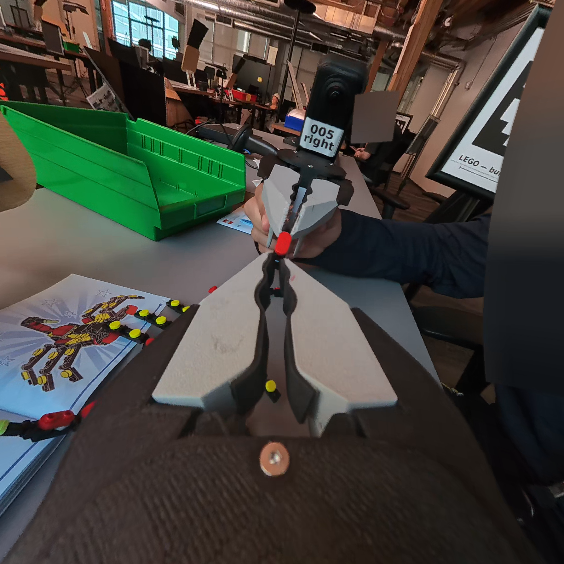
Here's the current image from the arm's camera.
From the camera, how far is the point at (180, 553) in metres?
0.039 m

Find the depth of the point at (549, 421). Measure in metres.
0.249 m

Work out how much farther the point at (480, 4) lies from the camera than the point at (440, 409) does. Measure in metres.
3.920 m

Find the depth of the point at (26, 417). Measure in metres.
0.150 m

